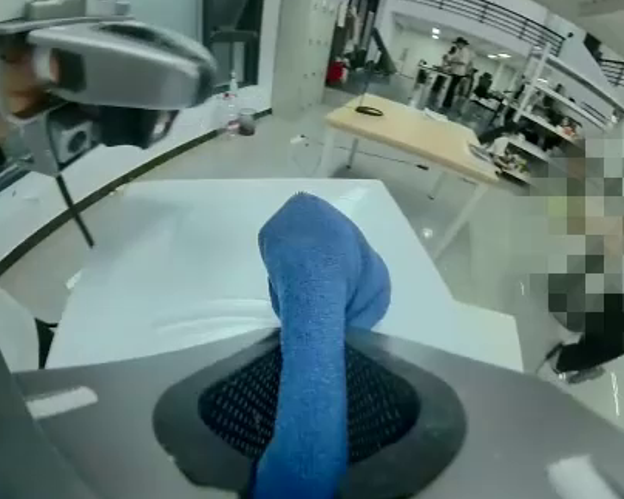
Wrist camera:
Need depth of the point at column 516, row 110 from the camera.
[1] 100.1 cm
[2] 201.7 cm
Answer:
2
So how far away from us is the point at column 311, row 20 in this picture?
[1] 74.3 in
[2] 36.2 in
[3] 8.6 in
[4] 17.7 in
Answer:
1
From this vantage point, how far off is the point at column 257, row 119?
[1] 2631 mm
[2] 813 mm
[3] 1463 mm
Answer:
1
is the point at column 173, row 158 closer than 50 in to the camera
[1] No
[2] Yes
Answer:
1
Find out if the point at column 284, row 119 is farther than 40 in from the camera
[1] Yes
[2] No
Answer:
1
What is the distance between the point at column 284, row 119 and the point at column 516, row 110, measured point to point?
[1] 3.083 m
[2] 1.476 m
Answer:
1
